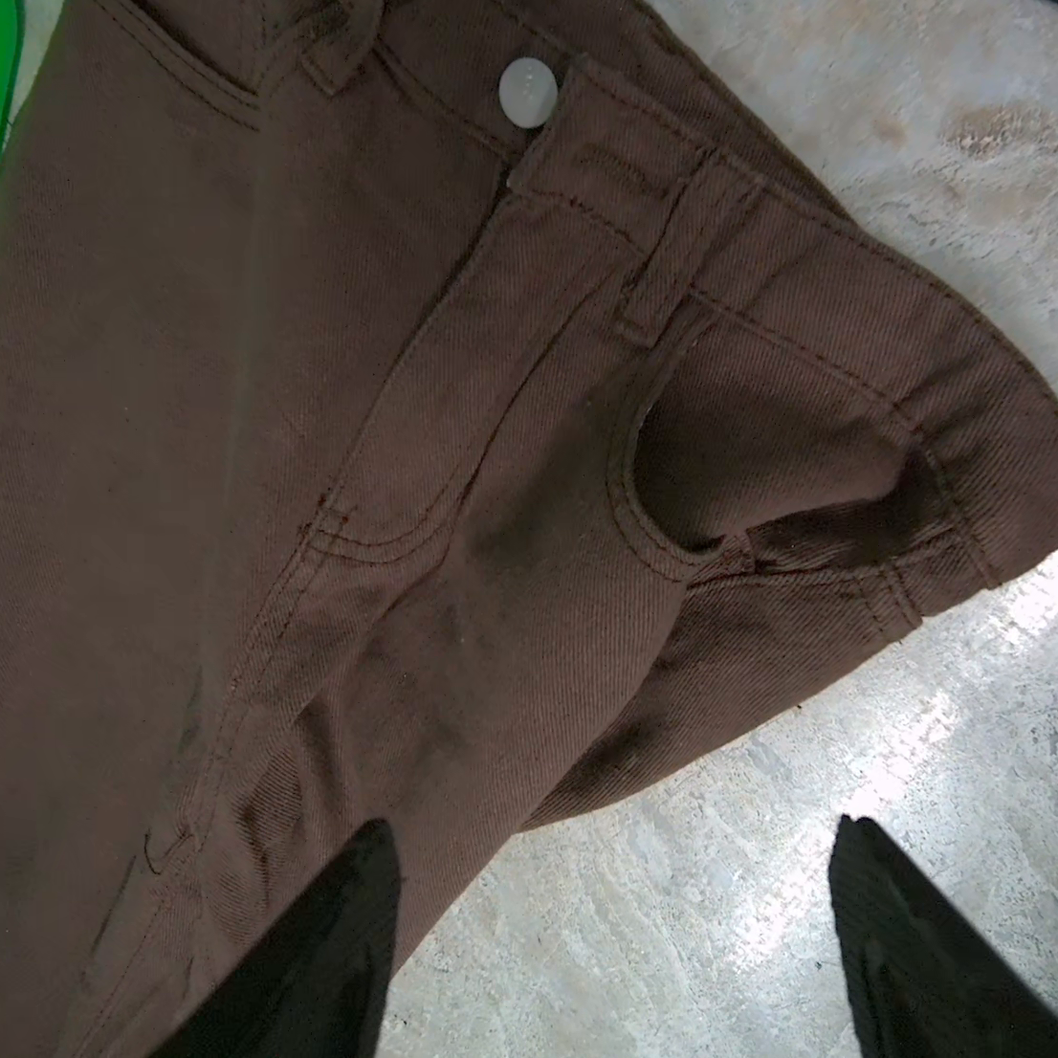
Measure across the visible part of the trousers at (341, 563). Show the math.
Real size ≈ 30.3 cm
Edges: (38, 76), (511, 835)
Apparent size = sqrt((511 - 38)^2 + (835 - 76)^2) = 894 px
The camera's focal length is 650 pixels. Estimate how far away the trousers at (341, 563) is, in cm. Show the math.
Distance = focal length * real size / apparent size = 650 * 30.3 / 894 = 22.0 cm
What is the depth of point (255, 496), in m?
0.213
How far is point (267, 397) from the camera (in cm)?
20.8
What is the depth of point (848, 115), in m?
0.178
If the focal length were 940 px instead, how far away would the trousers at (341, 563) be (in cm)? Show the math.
Distance = focal length * real size / apparent size = 940 * 30.3 / 894 = 31.9 cm
